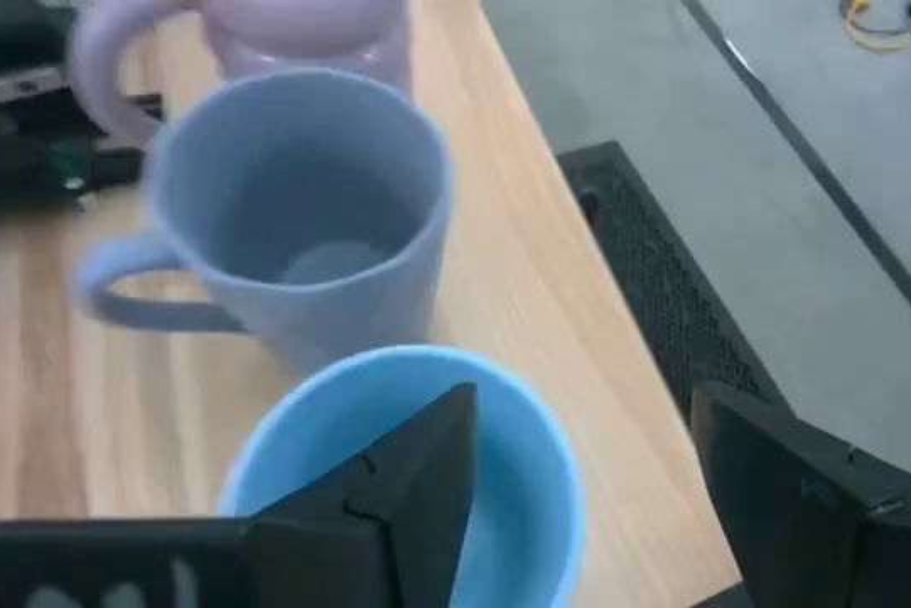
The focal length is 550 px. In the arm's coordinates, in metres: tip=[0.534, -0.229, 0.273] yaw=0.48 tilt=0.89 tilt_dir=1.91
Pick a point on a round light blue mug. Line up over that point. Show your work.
Round light blue mug: pixel (518, 419)
Going straight down, the gripper lands at: (546, 452)
Gap right in the image ≈ -0.006 m
Gap up in the image ≈ 0.010 m
Image right, in the arm's axes = (cos(yaw), sin(yaw)) = (cos(0.48), sin(0.48)) = (0.887, 0.462)
Image up, in the arm's axes = (-sin(yaw), cos(yaw)) = (-0.462, 0.887)
Move = gap right × image right + gap up × image up = -0.006 × (0.887, 0.462) + 0.010 × (-0.462, 0.887) = (-0.010, 0.006) m
Target = tip + move = (0.534, -0.229) + (-0.010, 0.006) = (0.524, -0.223) m
Distance to move = √((-0.010)² + 0.006²) = 0.012 m
Lined up already (within 0.02 m)? 0.012 < 0.02, so yes
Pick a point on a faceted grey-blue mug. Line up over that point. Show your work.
Faceted grey-blue mug: pixel (297, 183)
Going straight down, the gripper lands at: (546, 452)
Gap right in the image ≈ -0.090 m
Gap up in the image ≈ 0.108 m
Image right, in the arm's axes = (cos(yaw), sin(yaw)) = (cos(0.48), sin(0.48)) = (0.887, 0.462)
Image up, in the arm's axes = (-sin(yaw), cos(yaw)) = (-0.462, 0.887)
Move = gap right × image right + gap up × image up = -0.090 × (0.887, 0.462) + 0.108 × (-0.462, 0.887) = (-0.130, 0.054) m
Target = tip + move = (0.534, -0.229) + (-0.130, 0.054) = (0.404, -0.175) m
Distance to move = √((-0.130)² + 0.054²) = 0.141 m
Lined up already (within 0.02 m)? 0.141 ≥ 0.02, so no
